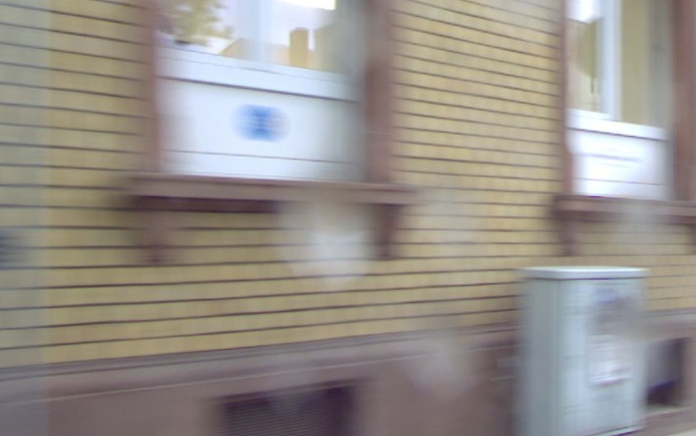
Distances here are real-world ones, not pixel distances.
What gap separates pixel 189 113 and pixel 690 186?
395 centimetres

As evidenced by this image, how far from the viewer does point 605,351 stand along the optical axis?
5.03 metres

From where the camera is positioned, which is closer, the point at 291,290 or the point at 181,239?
the point at 181,239

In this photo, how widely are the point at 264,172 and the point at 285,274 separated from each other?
0.52 metres

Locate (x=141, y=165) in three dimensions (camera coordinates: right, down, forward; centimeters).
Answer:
(-88, -22, 388)

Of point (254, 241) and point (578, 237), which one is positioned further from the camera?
point (578, 237)

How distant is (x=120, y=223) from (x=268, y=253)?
0.74 meters

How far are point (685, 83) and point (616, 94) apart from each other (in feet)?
2.25

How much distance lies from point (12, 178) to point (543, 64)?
5.27 metres

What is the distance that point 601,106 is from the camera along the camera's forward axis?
244 inches

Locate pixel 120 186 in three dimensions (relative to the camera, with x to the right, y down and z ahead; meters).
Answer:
(-0.97, -0.13, 3.90)

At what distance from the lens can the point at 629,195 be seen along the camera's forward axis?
224 inches

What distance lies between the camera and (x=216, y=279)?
414 cm

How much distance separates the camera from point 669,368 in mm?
6306

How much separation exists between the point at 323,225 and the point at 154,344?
102 centimetres

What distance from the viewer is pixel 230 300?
4192 millimetres

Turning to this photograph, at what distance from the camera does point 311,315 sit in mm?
4481

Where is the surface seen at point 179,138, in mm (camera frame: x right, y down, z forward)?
(-743, -341, 4023)

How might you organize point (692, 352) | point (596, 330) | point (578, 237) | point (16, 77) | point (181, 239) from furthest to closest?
1. point (692, 352)
2. point (578, 237)
3. point (596, 330)
4. point (181, 239)
5. point (16, 77)

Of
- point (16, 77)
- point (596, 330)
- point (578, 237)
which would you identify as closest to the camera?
point (16, 77)

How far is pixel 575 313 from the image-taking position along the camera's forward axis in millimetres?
4894

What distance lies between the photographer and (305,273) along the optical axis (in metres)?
4.42

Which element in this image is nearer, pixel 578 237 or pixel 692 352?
pixel 578 237
